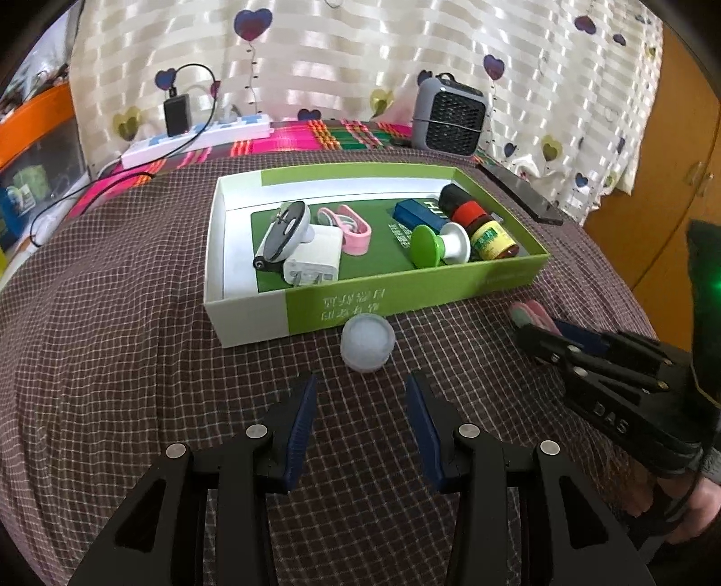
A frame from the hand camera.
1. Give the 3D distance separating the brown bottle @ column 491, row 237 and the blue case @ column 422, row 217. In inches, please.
around 2.3 inches
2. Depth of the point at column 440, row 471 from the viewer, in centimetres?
around 6.5 centimetres
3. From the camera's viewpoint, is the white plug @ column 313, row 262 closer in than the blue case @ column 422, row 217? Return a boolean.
true
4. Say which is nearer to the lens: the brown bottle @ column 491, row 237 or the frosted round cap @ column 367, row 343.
the frosted round cap
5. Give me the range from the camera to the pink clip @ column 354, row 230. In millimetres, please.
around 194 millimetres
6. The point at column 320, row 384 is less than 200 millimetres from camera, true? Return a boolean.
true
